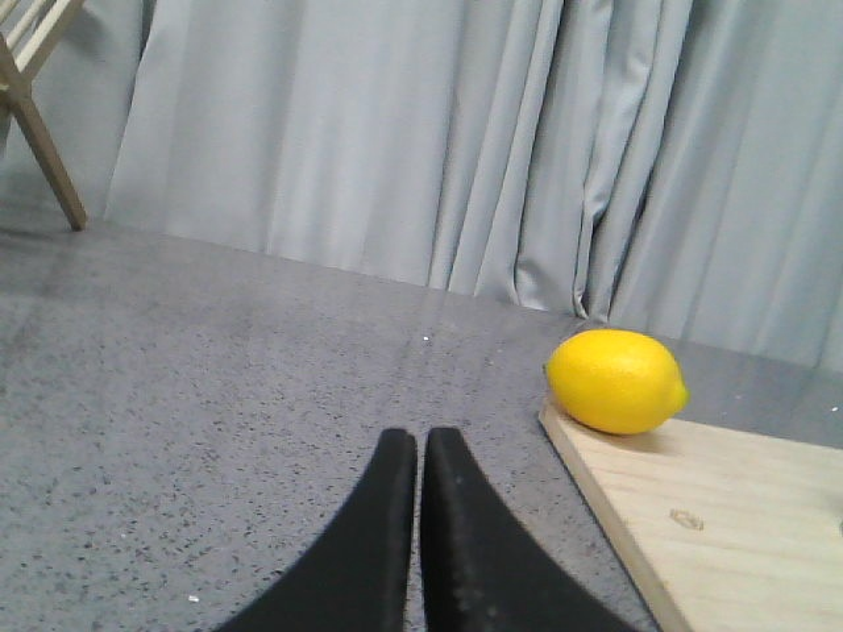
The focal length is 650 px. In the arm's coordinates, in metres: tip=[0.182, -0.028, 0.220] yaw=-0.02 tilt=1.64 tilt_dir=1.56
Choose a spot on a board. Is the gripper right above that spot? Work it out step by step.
Board: at (721, 520)
Where the gripper would land: below the picture
Error right in the picture ≈ 0.187 m
Error up in the picture ≈ 0.198 m
Picture right, in the arm's axes = (cos(yaw), sin(yaw)) = (cos(-0.02), sin(-0.02)) = (1.000, -0.020)
Picture up, in the arm's axes = (-sin(yaw), cos(yaw)) = (0.020, 1.000)
Move = error right · picture right + error up · picture up = 0.187 · (1.000, -0.020) + 0.198 · (0.020, 1.000) = (0.191, 0.194) m
Goal = tip + move = (0.182, -0.028) + (0.191, 0.194) = (0.373, 0.166) m
Length of the move = √(0.191² + 0.194²) = 0.272 m
Lined up (within 0.02 m)? 0.272 ≥ 0.02, so no
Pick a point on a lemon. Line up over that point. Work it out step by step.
Lemon: at (613, 378)
Where the gripper would land: below the picture
Error right in the picture ≈ 0.138 m
Error up in the picture ≈ 0.268 m
Picture right, in the arm's axes = (cos(yaw), sin(yaw)) = (cos(-0.02), sin(-0.02)) = (1.000, -0.020)
Picture up, in the arm's axes = (-sin(yaw), cos(yaw)) = (0.020, 1.000)
Move = error right · picture right + error up · picture up = 0.138 · (1.000, -0.020) + 0.268 · (0.020, 1.000) = (0.143, 0.265) m
Goal = tip + move = (0.182, -0.028) + (0.143, 0.265) = (0.325, 0.237) m
Length of the move = √(0.143² + 0.265²) = 0.301 m
Lined up before the move (within 0.02 m)? 0.301 ≥ 0.02, so no
